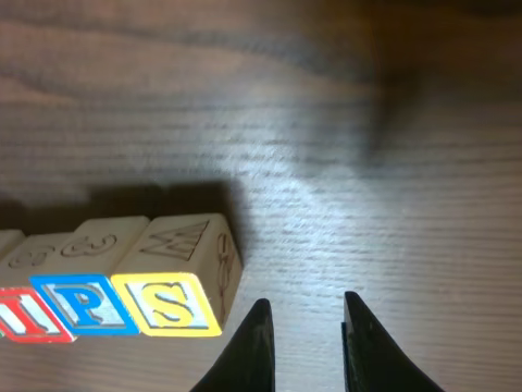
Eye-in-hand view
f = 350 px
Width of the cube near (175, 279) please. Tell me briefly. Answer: Measured across, the cube near (175, 279) comes to 1.7in.
